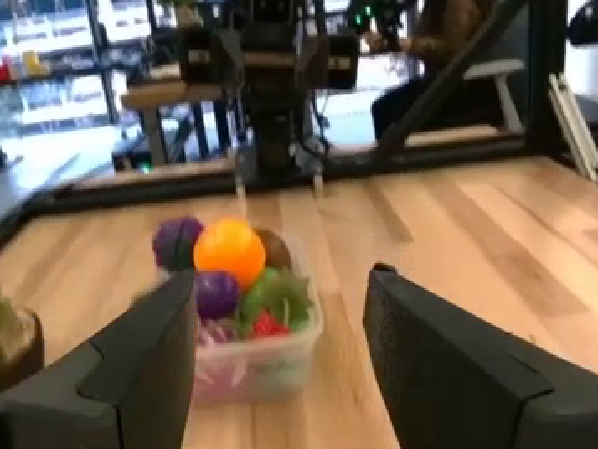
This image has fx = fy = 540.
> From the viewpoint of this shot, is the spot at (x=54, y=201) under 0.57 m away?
no
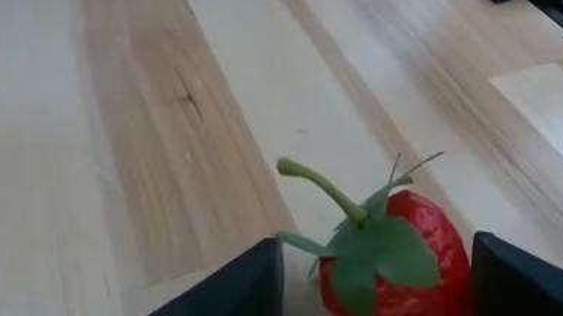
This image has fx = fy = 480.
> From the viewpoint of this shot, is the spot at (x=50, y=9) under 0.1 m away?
no
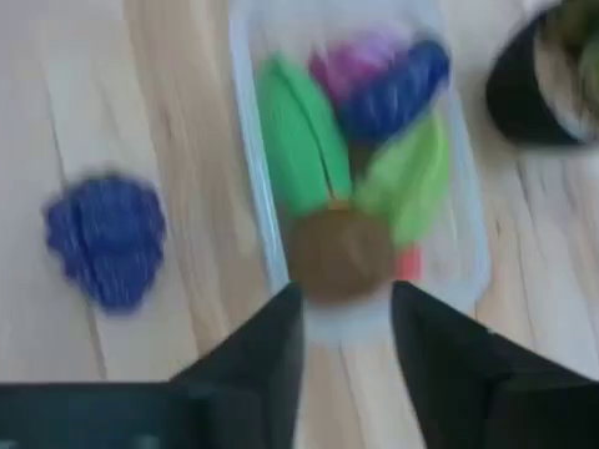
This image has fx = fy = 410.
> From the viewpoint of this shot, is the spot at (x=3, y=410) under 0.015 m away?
no
